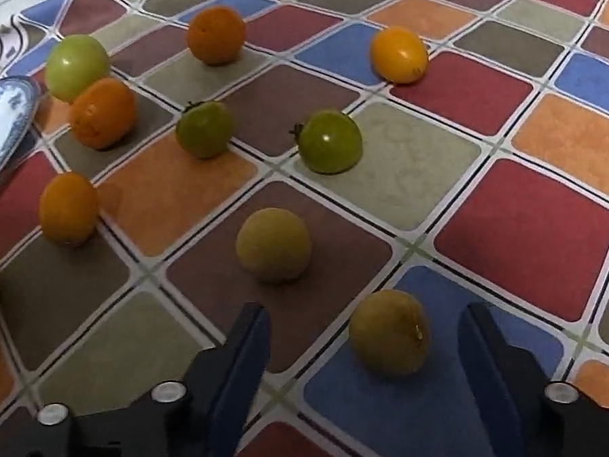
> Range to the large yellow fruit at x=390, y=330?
121 millimeters, roughly.
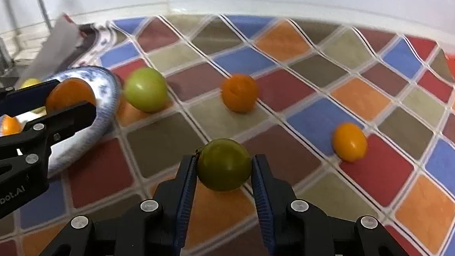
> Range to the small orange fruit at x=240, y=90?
241 millimeters, roughly.
